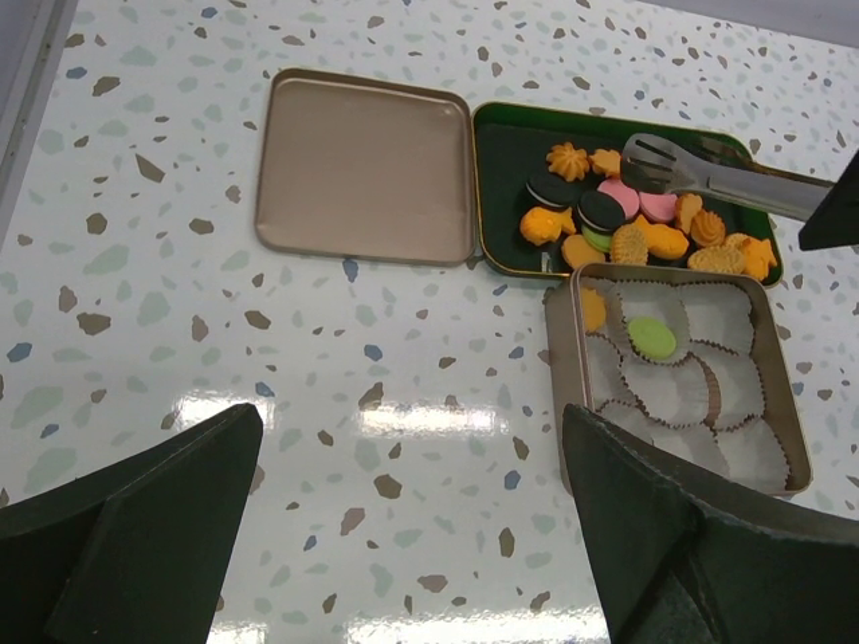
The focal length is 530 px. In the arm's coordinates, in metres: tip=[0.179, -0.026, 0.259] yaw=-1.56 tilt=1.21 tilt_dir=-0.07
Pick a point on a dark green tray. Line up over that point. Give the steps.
Dark green tray: at (514, 134)
Where the gripper would land: (353, 478)
Error right in the image ~ 0.142 m
Error up in the image ~ 0.331 m
Image right, in the arm's axes = (cos(yaw), sin(yaw)) = (cos(-1.56), sin(-1.56)) = (0.011, -1.000)
Image up, in the arm's axes = (-sin(yaw), cos(yaw)) = (1.000, 0.011)
Move = error right * image right + error up * image up = 0.142 * (0.011, -1.000) + 0.331 * (1.000, 0.011) = (0.333, -0.138) m
Target = tip + move = (0.179, -0.026) + (0.333, -0.138) = (0.512, -0.164) m
Length of the move = sqrt(0.333**2 + (-0.138)**2) = 0.360 m
Lined up before the move (within 0.02 m)? 0.360 >= 0.02, so no
